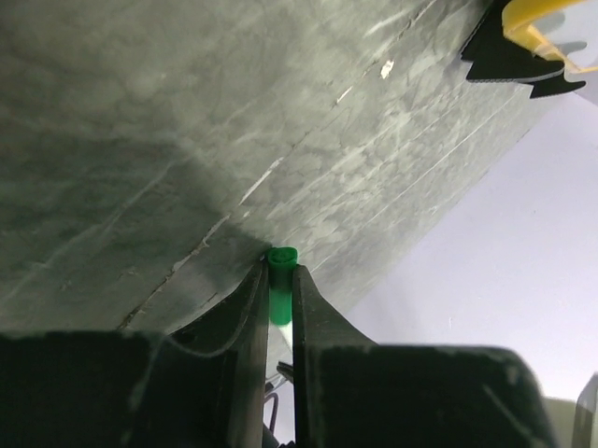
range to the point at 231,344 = 0.068 m
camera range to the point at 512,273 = 0.651 m
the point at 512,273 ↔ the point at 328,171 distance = 0.646 m
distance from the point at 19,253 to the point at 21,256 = 0.001 m
